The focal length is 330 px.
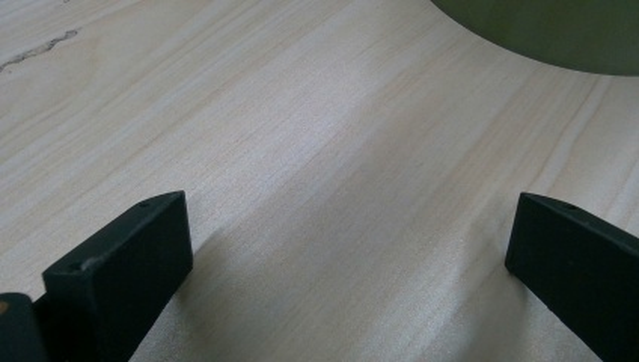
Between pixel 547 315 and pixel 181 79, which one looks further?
pixel 181 79

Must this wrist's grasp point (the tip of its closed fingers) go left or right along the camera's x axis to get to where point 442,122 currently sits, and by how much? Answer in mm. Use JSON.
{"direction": "right", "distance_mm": 36}

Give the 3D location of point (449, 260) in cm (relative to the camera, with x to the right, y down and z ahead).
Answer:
(4.0, 2.4, 10.0)

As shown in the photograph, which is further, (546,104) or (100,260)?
(546,104)

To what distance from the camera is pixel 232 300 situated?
95mm

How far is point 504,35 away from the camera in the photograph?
135mm

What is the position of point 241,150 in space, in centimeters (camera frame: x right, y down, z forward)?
(-2.8, -1.1, 11.7)

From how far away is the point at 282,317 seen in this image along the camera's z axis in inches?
3.66

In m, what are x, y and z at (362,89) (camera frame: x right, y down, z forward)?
(0.017, -0.036, 0.129)

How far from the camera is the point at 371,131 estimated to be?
0.396ft

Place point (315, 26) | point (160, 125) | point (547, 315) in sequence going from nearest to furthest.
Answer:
point (547, 315) → point (160, 125) → point (315, 26)

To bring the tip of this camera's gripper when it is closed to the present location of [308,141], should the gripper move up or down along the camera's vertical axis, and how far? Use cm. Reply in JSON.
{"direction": "up", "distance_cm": 2.2}

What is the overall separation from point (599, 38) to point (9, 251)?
213 mm

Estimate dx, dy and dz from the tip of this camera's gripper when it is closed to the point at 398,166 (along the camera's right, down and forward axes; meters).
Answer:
(0.018, -0.013, 0.001)

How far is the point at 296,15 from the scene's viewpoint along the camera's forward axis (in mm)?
148

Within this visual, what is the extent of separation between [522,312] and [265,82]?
11.8 cm

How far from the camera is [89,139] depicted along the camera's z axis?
119 millimetres

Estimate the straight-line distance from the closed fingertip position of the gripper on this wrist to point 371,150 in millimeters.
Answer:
21

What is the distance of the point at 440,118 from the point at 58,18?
17.4cm

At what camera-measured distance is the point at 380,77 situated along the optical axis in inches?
5.21

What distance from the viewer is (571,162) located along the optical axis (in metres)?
0.115

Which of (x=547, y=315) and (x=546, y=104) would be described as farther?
(x=546, y=104)

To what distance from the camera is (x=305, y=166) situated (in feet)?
0.375

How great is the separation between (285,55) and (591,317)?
129 millimetres

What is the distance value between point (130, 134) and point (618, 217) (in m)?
0.171

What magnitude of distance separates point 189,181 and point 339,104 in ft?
0.203

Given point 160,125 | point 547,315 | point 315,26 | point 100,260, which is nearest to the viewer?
point 100,260
